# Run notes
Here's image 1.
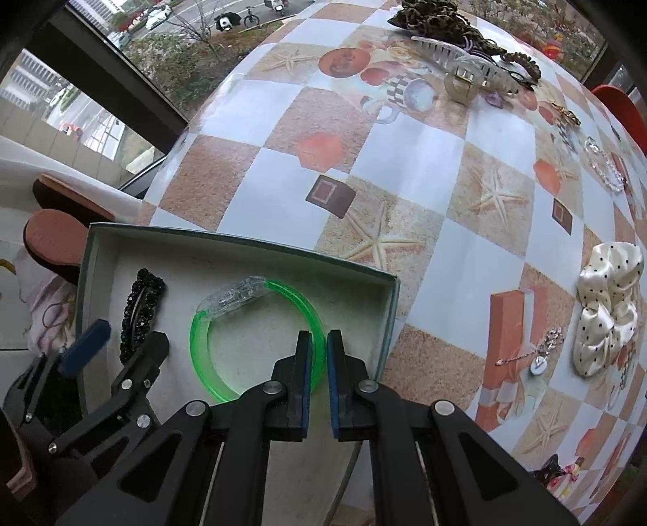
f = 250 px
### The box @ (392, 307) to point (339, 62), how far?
200mm

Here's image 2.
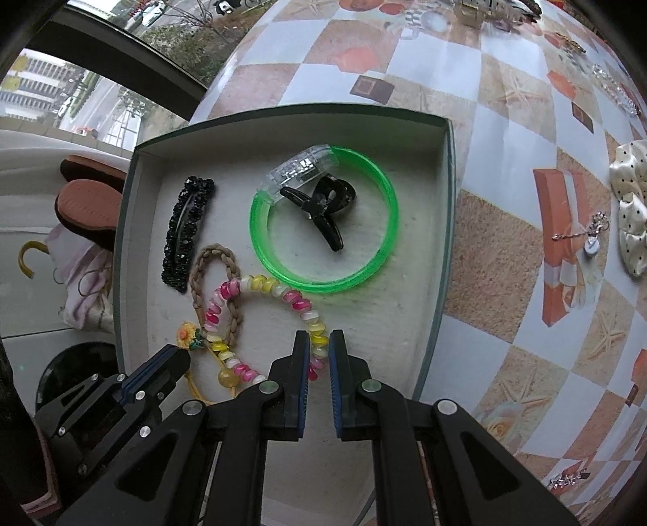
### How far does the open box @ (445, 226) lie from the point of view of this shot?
90mm

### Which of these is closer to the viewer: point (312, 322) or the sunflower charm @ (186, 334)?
point (312, 322)

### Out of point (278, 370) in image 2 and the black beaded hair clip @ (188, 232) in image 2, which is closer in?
point (278, 370) in image 2

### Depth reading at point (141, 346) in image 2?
173mm

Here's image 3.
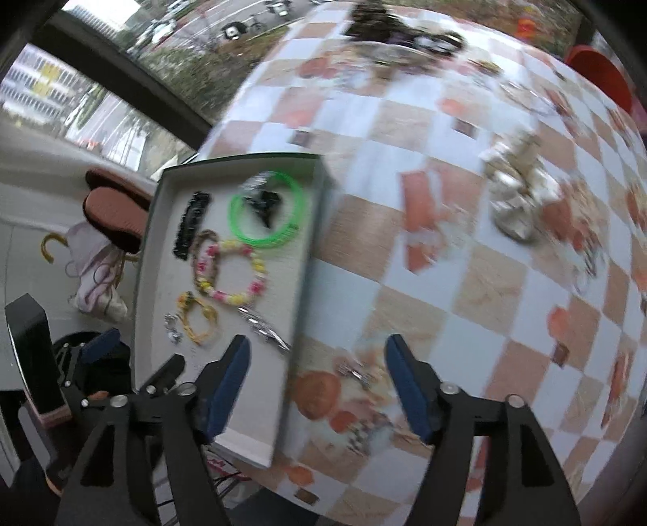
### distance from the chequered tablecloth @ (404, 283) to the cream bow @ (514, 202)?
125mm

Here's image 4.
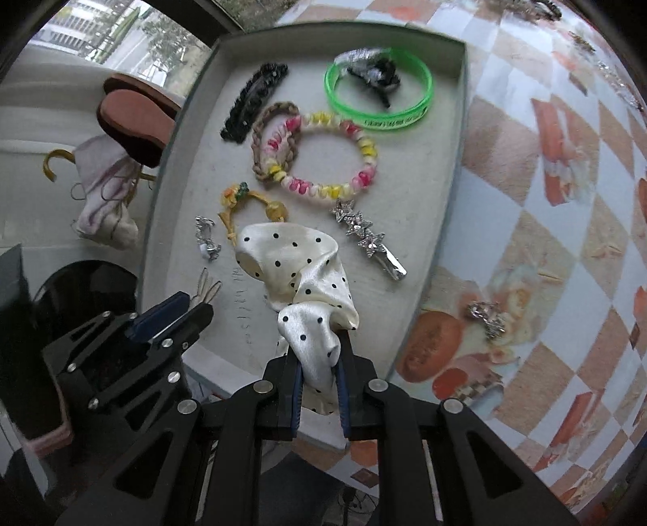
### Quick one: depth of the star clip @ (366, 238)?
145mm

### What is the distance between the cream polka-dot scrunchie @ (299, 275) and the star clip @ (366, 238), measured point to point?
50mm

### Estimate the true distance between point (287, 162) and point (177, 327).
133mm

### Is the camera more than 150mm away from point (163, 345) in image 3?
yep

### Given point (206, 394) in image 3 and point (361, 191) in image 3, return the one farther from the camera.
point (361, 191) in image 3

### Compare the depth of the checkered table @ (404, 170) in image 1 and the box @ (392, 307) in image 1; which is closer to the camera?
the box

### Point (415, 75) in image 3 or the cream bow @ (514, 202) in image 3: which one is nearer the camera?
the cream bow @ (514, 202) in image 3

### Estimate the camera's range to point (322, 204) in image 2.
115mm

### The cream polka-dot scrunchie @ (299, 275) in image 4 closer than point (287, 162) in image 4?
yep

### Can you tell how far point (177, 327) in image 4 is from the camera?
141mm

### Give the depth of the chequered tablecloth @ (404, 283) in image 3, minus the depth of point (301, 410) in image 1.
134mm

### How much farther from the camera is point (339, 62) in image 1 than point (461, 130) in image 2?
42mm

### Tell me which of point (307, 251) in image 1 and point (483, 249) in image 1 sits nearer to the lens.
point (307, 251) in image 1

